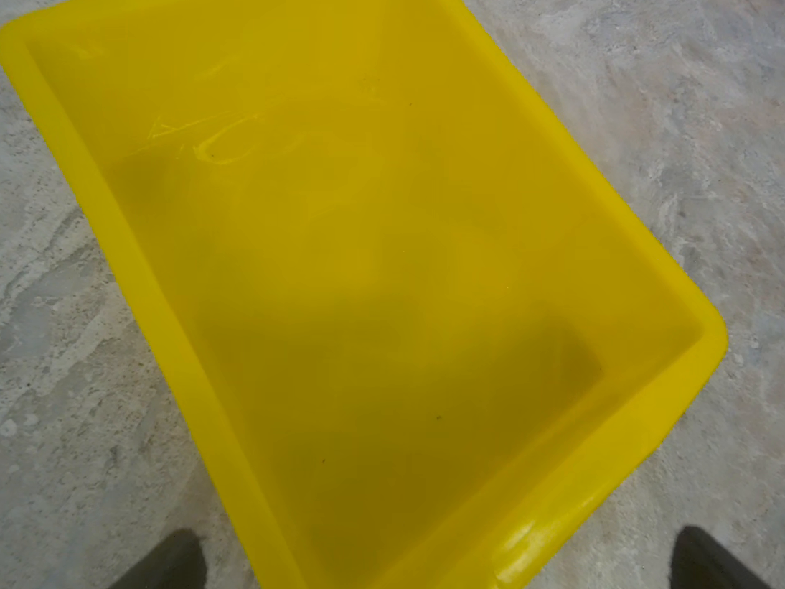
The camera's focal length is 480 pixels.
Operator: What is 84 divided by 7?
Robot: 12
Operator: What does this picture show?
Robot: An empty, shallow yellow plastic tray rests on a stone-like surface, with the blurry dark tips of a gripper at the bottom edge.
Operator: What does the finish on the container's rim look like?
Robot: The rim looks smooth and glossy, with bright reflections near the bottom of the photo.
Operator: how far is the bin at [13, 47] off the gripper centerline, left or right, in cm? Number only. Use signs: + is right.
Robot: -14.9
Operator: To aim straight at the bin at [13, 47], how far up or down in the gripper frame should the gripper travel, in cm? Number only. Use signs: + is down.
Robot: -7.9
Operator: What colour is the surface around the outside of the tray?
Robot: Mottled grey and beige
